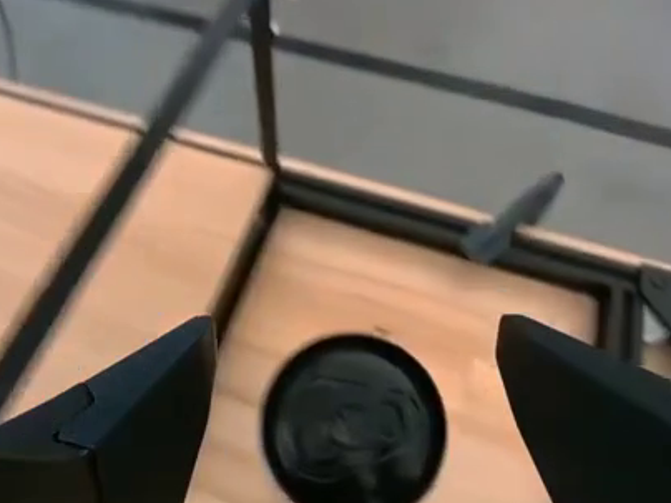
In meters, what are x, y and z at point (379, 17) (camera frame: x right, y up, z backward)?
(0.141, 0.761, -1.743)

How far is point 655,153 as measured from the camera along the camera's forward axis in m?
1.54

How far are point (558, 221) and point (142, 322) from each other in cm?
132.1

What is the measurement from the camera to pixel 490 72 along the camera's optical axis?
1.65m

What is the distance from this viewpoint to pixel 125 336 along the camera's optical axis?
0.28 metres

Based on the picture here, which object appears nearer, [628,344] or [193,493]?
[193,493]

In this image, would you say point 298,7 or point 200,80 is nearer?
point 200,80

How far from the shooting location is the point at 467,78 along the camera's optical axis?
1.63m

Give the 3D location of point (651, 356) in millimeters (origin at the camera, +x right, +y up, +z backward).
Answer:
(190, -63, -332)

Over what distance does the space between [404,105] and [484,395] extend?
1.35 m

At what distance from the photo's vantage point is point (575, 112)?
1.59m

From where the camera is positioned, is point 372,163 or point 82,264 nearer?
point 82,264

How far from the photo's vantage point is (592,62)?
1693 millimetres

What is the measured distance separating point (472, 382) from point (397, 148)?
1227 mm

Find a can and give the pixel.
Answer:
[354,429]

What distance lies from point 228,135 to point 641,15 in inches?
56.38

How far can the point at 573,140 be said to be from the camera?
5.055 ft

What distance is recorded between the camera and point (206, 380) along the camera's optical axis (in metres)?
0.10
